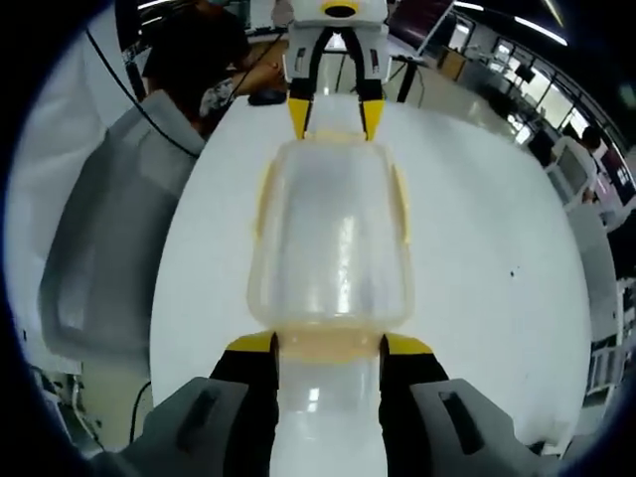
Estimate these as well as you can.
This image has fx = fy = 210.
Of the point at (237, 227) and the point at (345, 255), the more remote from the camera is the point at (237, 227).
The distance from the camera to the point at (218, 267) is 9.6 inches.
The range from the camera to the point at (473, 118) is 85.1 inches.
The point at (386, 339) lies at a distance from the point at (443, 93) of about 150.7 inches.
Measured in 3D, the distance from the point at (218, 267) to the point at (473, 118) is 139.4 inches.
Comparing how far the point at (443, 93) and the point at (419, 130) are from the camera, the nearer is the point at (419, 130).
